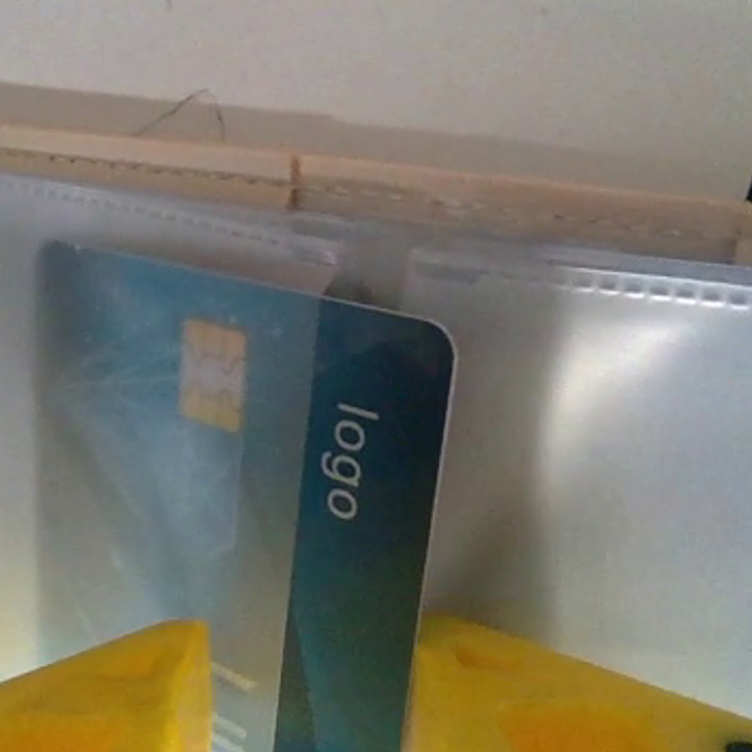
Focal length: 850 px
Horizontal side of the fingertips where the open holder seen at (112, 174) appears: left
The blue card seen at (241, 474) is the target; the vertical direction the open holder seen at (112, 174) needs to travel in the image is down.
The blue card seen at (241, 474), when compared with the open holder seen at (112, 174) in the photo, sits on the right.
